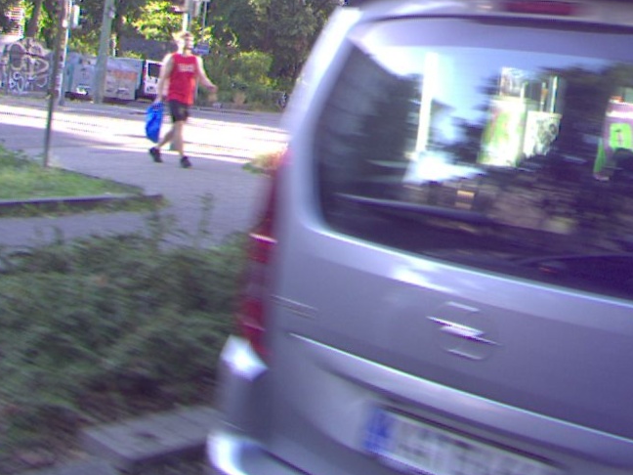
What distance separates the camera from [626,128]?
6.47 feet

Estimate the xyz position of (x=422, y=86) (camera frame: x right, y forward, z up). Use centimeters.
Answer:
(28, 253, 38)

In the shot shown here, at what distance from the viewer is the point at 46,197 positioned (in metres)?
9.70

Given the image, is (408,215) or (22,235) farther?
(22,235)

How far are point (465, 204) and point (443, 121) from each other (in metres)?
1.05

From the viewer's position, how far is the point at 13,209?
8.90m

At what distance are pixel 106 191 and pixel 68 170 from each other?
2093 millimetres

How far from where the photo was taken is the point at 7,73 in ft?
104

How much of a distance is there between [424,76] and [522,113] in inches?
13.6

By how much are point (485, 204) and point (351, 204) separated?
37 centimetres

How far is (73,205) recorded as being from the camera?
9.29 m

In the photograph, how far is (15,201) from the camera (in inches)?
372

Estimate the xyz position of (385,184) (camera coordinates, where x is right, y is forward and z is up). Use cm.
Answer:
(19, 257, 14)

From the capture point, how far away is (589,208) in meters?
2.10

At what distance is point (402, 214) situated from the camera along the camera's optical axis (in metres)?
2.67

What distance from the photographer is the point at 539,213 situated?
2067mm

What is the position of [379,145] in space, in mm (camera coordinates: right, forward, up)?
(170, 2584, 236)

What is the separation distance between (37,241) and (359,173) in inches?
222

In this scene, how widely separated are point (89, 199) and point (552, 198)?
7.62 m
